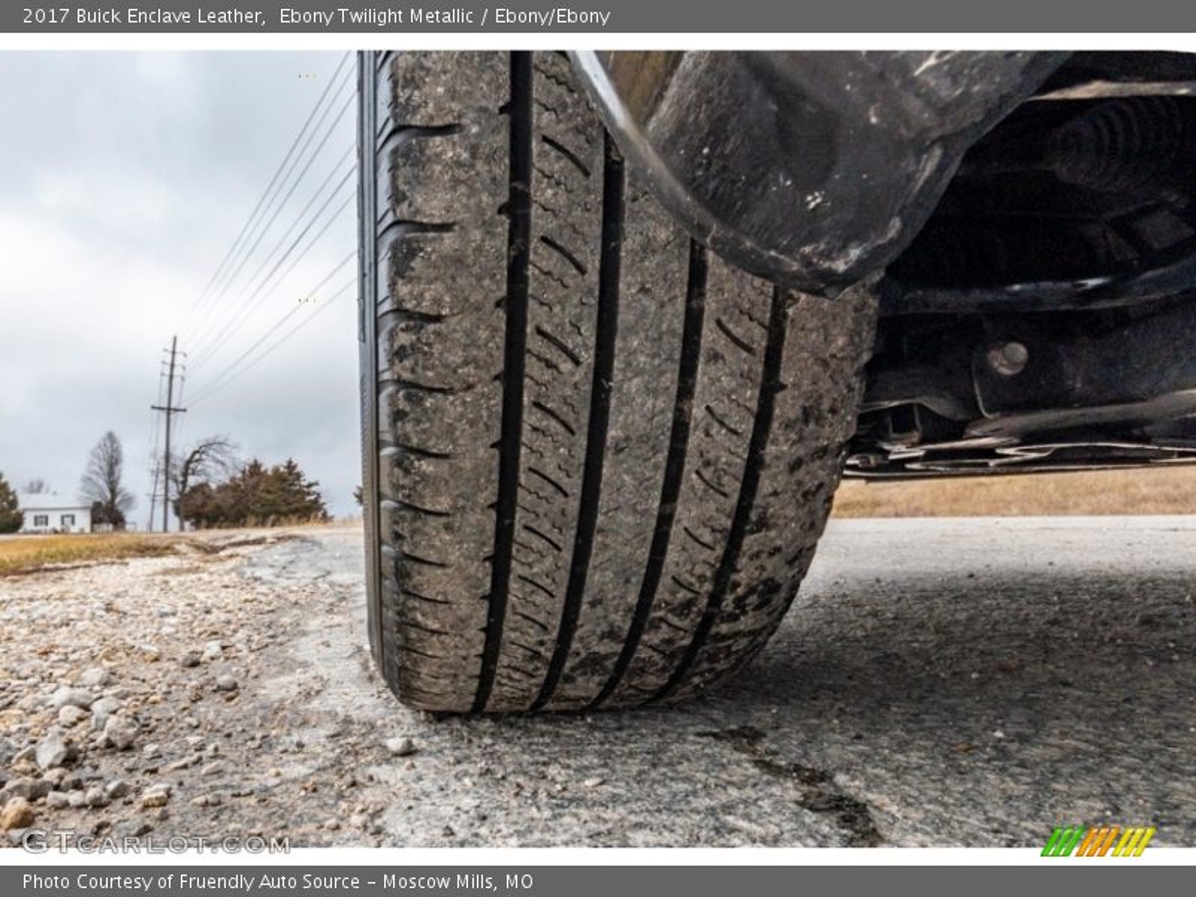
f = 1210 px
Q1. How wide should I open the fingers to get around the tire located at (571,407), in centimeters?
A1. Approximately 25.9 centimeters.

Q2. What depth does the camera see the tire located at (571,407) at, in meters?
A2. 0.580 meters from the camera.

